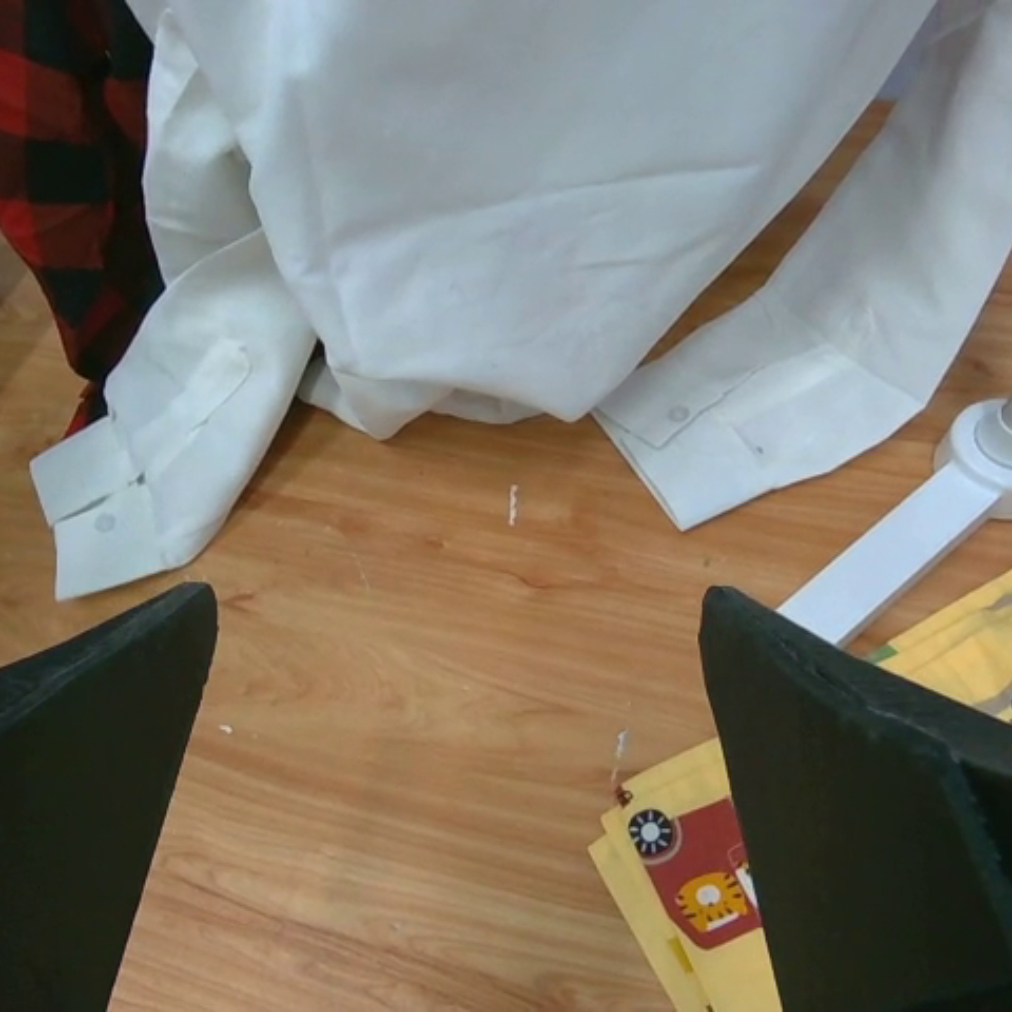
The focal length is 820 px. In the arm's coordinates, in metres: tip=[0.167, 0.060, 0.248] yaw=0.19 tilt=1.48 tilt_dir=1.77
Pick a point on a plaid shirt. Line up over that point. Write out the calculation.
Plaid shirt: pixel (39, 83)
Going straight down, the gripper lands at: (549, 871)
Gap right in the picture ≈ -0.200 m
Gap up in the picture ≈ 0.290 m
Picture right, in the arm's axes = (cos(yaw), sin(yaw)) = (cos(0.19), sin(0.19)) = (0.982, 0.189)
Picture up, in the arm's axes = (-sin(yaw), cos(yaw)) = (-0.189, 0.982)
Move = gap right × picture right + gap up × picture up = -0.200 × (0.982, 0.189) + 0.290 × (-0.189, 0.982) = (-0.251, 0.247) m
Target = tip + move = (0.167, 0.060) + (-0.251, 0.247) = (-0.084, 0.307) m
Distance to move = √((-0.251)² + 0.247²) = 0.352 m
Lined up to begin with (within 0.02 m)? 0.352 ≥ 0.02, so no
